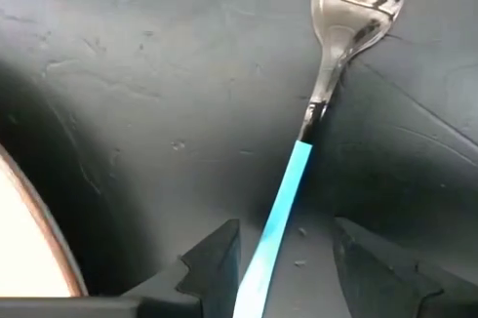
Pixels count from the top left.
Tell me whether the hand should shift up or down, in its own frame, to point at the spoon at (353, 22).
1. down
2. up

2.

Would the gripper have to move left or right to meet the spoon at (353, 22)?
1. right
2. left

1.

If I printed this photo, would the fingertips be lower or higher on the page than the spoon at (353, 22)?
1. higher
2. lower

2.

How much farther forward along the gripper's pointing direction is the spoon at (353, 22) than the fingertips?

0.012 m

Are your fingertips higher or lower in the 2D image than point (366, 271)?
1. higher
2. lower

1.

